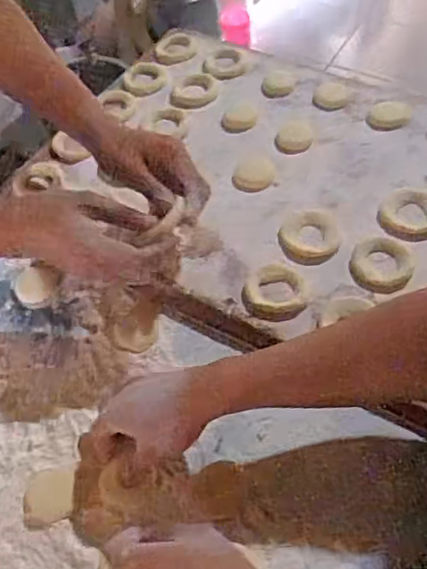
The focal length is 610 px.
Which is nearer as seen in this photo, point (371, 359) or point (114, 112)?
point (371, 359)

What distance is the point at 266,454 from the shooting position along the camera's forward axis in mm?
567

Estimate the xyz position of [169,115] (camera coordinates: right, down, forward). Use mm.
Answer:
(-59, -231, 831)

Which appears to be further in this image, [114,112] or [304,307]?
[114,112]

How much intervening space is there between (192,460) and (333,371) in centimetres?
16.0

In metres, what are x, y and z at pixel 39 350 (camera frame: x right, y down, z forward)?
(-0.185, 0.070, 0.662)

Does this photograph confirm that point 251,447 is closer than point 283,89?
Yes

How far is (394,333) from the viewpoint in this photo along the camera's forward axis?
0.493m

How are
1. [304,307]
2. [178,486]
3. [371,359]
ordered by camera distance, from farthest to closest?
[304,307] → [178,486] → [371,359]

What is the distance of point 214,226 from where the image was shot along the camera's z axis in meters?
0.698

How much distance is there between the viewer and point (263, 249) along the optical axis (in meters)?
0.671

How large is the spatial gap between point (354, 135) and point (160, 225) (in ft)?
1.081

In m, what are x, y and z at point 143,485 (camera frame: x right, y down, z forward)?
(-0.061, 0.179, 0.549)

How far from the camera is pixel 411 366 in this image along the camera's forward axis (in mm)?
490

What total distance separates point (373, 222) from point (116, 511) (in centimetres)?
40.8

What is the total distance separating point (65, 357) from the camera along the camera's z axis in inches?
25.63

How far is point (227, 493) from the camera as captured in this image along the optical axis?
1.775 feet

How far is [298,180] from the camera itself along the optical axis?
73.9 cm

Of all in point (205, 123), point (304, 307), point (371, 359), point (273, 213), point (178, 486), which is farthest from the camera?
point (205, 123)

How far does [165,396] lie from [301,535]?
164mm

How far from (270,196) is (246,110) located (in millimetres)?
172

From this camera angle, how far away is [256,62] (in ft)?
2.904

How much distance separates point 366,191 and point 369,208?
0.095 ft
